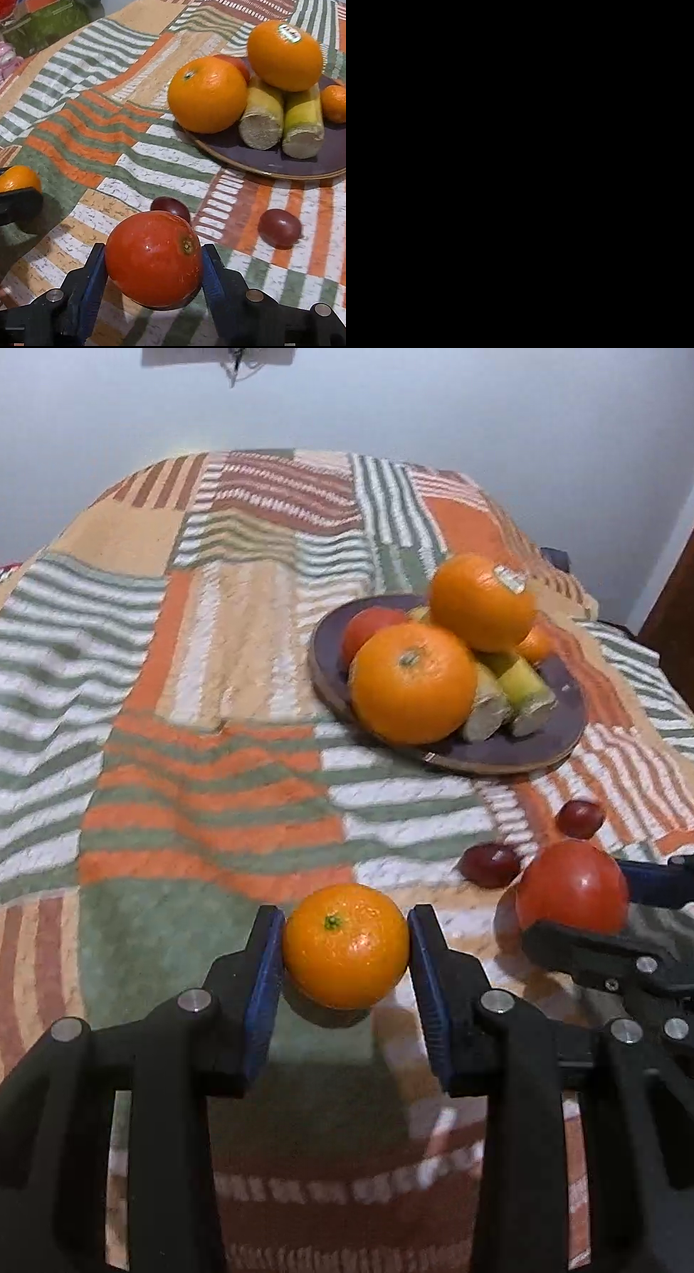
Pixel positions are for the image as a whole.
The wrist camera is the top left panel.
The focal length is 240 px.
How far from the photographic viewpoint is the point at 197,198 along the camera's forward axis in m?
0.159

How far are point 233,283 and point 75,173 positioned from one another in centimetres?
15.5

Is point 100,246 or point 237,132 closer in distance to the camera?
point 100,246

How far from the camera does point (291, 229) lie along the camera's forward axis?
12.2cm

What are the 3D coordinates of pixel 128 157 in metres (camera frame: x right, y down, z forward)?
(-0.036, -0.012, 0.190)

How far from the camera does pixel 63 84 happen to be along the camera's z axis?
30.0cm

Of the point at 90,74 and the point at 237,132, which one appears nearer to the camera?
the point at 237,132

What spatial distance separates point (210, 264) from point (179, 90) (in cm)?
12.6

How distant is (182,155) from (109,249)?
0.348 ft

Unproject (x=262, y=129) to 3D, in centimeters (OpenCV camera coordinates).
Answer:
(6.9, -3.4, 17.2)

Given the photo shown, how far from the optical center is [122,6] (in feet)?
4.111

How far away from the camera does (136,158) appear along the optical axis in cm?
19.3

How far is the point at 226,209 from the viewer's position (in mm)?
150

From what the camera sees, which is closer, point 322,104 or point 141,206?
point 141,206

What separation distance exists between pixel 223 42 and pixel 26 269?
1.199 feet

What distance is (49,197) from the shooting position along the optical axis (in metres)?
0.166

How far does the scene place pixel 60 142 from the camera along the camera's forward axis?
0.670 feet
